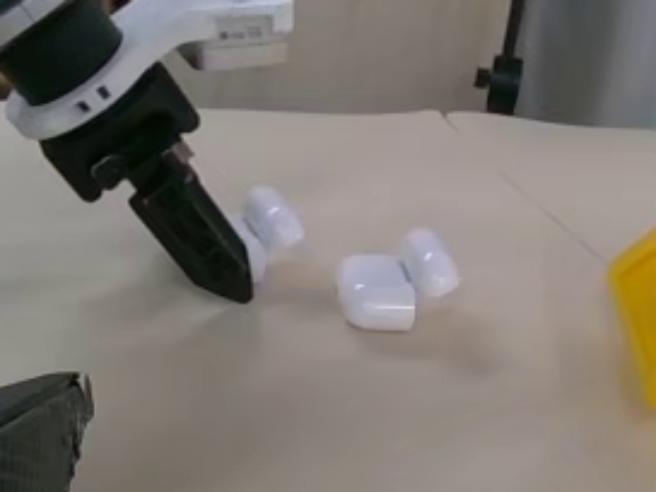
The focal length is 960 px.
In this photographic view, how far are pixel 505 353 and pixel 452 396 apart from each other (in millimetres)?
51

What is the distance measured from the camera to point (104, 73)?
0.377 m

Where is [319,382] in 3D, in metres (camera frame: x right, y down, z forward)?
(-0.003, 0.056, 0.389)

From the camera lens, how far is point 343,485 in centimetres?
32.3

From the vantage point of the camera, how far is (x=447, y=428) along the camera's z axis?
366 mm

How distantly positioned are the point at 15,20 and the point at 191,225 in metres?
0.110

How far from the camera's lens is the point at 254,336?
42.1 centimetres

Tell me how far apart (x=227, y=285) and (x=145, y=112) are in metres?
0.091

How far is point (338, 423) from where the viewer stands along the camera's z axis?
0.361 m

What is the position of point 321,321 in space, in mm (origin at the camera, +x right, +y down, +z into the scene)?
(-2, 36, 439)

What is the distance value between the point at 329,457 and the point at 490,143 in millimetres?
463

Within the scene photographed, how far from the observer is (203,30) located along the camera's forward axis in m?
0.398

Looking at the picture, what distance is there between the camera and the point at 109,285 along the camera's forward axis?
0.457 metres

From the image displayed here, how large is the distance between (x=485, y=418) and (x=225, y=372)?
108mm

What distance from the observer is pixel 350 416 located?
14.46 inches

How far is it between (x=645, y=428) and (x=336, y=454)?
5.22 inches

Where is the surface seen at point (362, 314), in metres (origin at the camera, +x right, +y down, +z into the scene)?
(0.016, 0.032, 0.433)

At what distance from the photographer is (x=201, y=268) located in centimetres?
43.4
